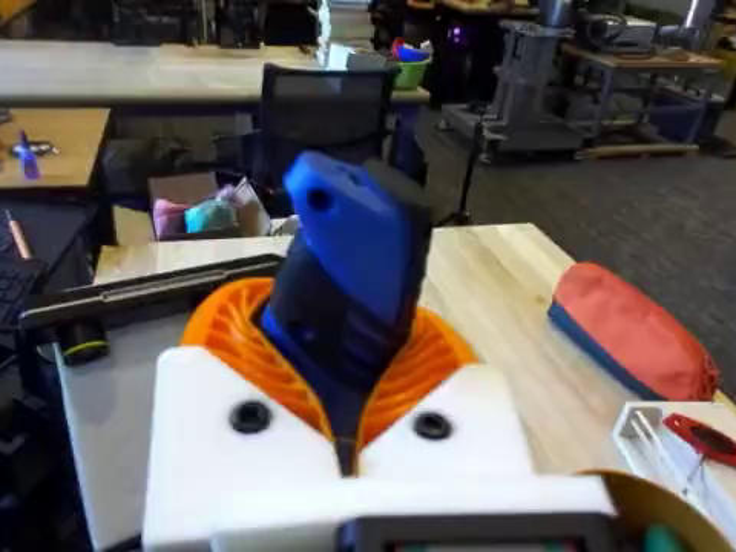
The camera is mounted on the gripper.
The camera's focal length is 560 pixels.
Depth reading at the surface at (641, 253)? 3.08 meters
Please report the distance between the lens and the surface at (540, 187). 3.74 meters
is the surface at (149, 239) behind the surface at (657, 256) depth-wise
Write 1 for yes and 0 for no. 0
